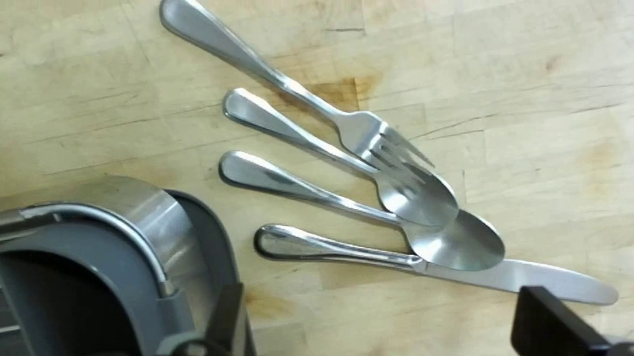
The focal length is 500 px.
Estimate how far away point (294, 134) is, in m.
0.33
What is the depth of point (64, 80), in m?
0.33
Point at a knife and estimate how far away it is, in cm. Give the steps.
Position in the image: (283, 242)
Opposite edges: (254, 238), (615, 289)
Size in pixels = √((615 − 254)² + (289 − 238)²) = 365 px
Actual size ≈ 24.9 cm
Depth = focal length × actual size ÷ size in pixels = 500 × 24.9 ÷ 365 = 34.1 cm
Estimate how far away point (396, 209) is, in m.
0.34
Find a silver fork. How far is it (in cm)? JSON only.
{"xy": [371, 139], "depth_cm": 32.5}
